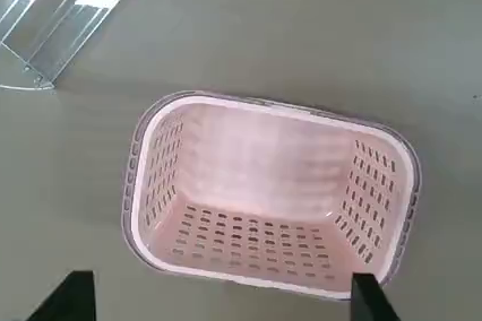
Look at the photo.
How big is the pink basket along its longest side in mm? Answer in a sentence. Lengthwise, the pink basket comes in at around 299 mm.
Is the pink basket's width bigger than 120 mm? True or false? true
Depth estimate for the pink basket, please. [mm] Answer in a sentence. The camera is separated from the pink basket by 627 mm.
